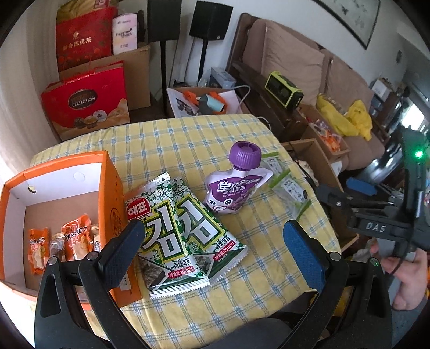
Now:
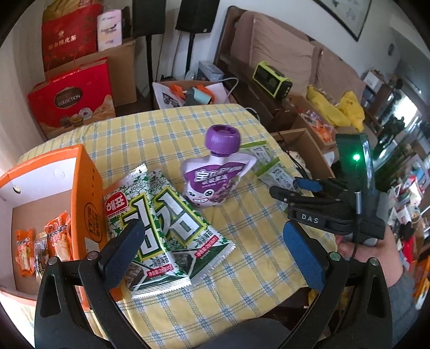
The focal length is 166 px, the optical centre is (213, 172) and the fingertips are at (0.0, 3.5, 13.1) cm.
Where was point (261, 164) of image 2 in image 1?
[274, 175]
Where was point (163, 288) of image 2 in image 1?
[182, 289]
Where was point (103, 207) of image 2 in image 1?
[125, 211]
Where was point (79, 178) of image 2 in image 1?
[105, 184]
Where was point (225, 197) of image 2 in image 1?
[241, 205]
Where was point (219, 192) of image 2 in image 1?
[237, 201]
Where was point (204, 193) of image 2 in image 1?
[224, 201]
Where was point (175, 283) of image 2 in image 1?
[194, 284]
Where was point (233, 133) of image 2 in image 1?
[255, 150]
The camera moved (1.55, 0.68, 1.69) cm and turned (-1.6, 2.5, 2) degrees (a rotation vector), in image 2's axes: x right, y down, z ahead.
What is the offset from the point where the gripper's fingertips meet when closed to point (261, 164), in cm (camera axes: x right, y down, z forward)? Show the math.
Same point in image 1: (274, 175)
Lens distortion: small
With the camera's turn undone = (274, 175) rotated by (1.6, -2.5, -2) degrees = (266, 168)
Disparity in x = 266 - 261 = 5 px, too small to triangulate
Estimated depth ~ 26.1 cm
Right of the camera ~ 7.7 cm
Down from the camera ~ -1.3 cm
Offset = (right, down, depth) - fingertips = (7.7, -1.3, 26.1) - (0.0, 3.5, 13.1) = (7.7, -4.8, 13.0) cm
Is that point where the fingertips would close? no
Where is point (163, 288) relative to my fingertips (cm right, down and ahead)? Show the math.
Same point in image 1: (182, 289)
Lens distortion: too large to triangulate
Estimated depth ~ 13.2 cm
Right of the camera ~ -5.1 cm
Down from the camera ~ 11.8 cm
Offset = (right, down, depth) - fingertips = (-5.1, 11.8, 13.2) - (0.0, 3.5, 13.1) = (-5.1, 8.3, 0.1) cm
Is that point where the fingertips would close? no
